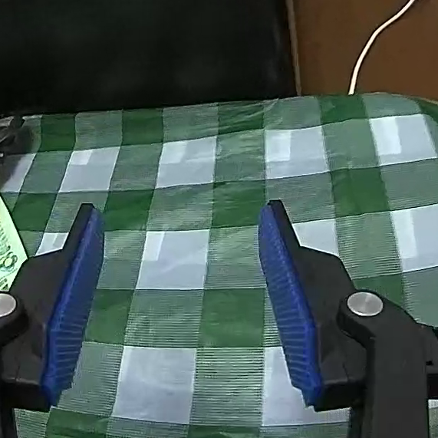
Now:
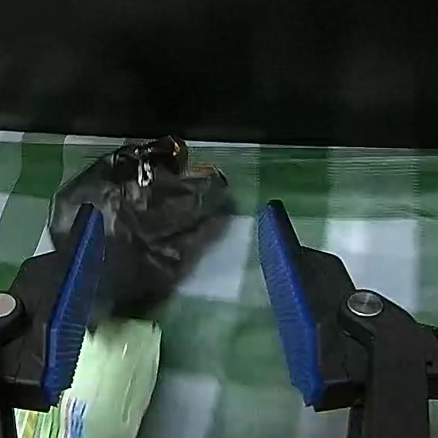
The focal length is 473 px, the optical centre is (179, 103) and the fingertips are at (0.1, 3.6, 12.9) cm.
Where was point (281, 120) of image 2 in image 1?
[76, 100]
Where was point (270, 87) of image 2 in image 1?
[68, 83]
